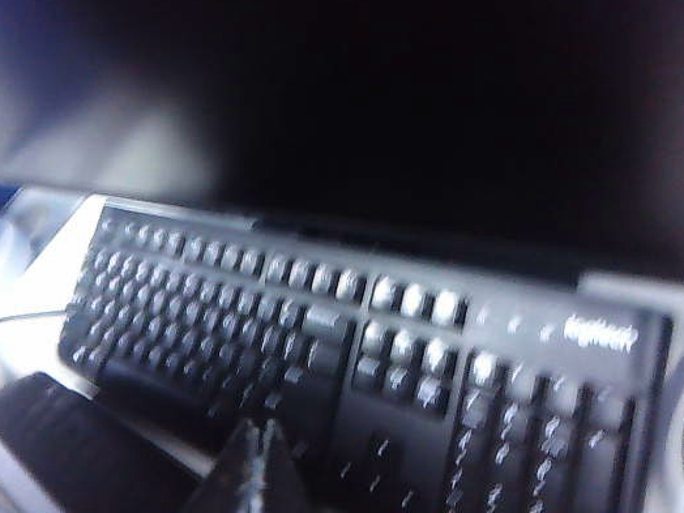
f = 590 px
Prompt: From the jaws, how far left or right is the separate black keyboard at pixel x=427, y=388?
Response: right: 67 mm

Prompt: Quick check: fingertips to the separate black keyboard at pixel x=427, y=388, along the approach axis, how far?
Response: 162 mm

